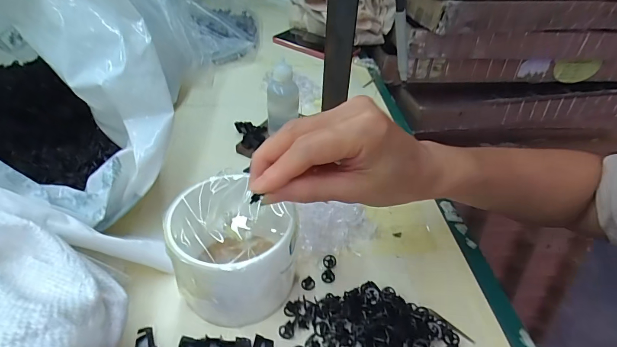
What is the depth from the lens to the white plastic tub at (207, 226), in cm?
24.8
